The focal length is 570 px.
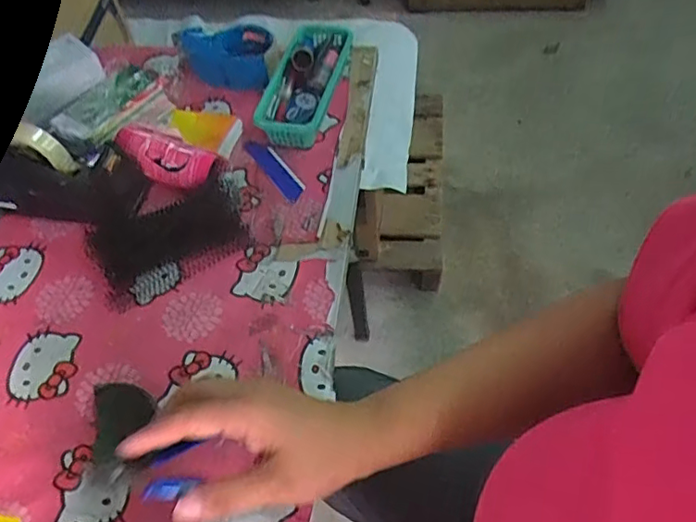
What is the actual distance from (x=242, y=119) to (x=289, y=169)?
0.111 meters

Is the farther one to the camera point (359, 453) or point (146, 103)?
point (146, 103)

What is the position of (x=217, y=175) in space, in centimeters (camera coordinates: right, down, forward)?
(-16.0, -10.5, 70.2)

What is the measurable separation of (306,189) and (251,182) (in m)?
0.075

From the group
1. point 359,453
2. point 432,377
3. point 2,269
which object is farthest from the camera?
point 2,269

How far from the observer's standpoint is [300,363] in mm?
598

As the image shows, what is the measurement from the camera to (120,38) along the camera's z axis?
119.9cm

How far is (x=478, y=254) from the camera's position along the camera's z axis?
1438mm

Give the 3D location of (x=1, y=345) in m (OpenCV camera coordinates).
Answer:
(-0.385, 0.094, 0.634)

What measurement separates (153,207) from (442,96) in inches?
47.97

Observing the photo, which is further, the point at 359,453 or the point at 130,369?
the point at 130,369

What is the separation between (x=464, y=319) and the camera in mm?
1432

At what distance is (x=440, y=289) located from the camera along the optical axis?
1442 millimetres

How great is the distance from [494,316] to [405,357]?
261 millimetres

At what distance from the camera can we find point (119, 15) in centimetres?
123.0

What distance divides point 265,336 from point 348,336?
0.775 metres

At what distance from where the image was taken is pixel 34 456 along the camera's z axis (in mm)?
559

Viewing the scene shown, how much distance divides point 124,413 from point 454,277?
40.08 inches

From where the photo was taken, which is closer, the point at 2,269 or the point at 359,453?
the point at 359,453

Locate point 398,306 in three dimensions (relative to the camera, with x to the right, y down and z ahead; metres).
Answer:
(0.126, 0.115, 1.429)

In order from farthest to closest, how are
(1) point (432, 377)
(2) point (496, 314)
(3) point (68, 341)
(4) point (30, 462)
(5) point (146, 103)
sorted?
(2) point (496, 314) → (5) point (146, 103) → (3) point (68, 341) → (4) point (30, 462) → (1) point (432, 377)

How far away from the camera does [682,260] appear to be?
0.974 feet

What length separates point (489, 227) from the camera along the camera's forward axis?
4.853ft
